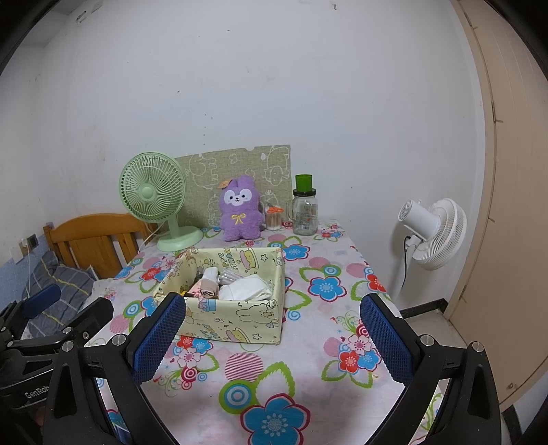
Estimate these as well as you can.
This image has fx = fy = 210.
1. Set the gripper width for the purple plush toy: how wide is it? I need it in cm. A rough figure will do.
12
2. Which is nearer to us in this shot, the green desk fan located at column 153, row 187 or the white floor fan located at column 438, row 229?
green desk fan
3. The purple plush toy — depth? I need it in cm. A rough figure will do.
64
